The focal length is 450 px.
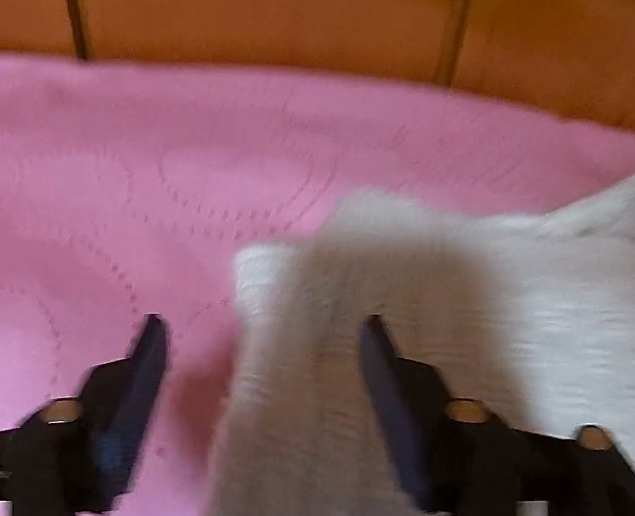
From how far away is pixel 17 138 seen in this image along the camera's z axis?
0.298 metres

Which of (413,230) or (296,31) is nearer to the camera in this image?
(413,230)

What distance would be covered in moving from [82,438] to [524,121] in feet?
1.440

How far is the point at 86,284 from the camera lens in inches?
8.36

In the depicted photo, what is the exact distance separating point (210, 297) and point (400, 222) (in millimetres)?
100

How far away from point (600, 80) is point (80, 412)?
1.811 ft

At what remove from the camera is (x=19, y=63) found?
0.392m

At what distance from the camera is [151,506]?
14.6 centimetres

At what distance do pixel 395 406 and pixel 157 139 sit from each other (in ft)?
0.921

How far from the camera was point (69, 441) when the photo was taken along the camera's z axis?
0.066 m

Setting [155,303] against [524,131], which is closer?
[155,303]

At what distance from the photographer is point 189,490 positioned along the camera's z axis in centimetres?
15.4

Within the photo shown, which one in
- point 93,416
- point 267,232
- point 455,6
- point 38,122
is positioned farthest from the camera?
point 455,6

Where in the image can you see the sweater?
[522,348]

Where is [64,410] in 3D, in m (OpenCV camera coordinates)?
(-0.047, 0.031, 0.073)

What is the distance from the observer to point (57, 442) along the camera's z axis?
0.211ft

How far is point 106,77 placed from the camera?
38.3cm

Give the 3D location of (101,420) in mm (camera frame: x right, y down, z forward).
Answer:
(-39, 31, 73)
